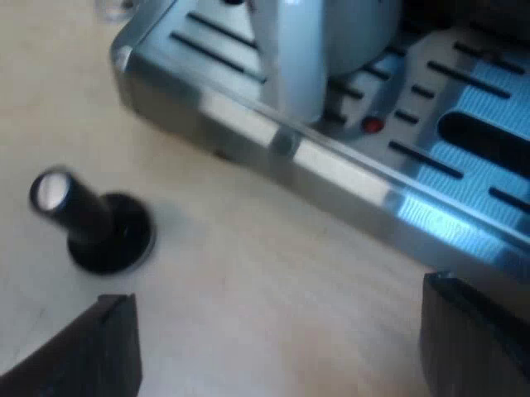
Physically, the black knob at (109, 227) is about 7.4 cm in length.
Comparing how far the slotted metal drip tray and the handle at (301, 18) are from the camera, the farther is the slotted metal drip tray.
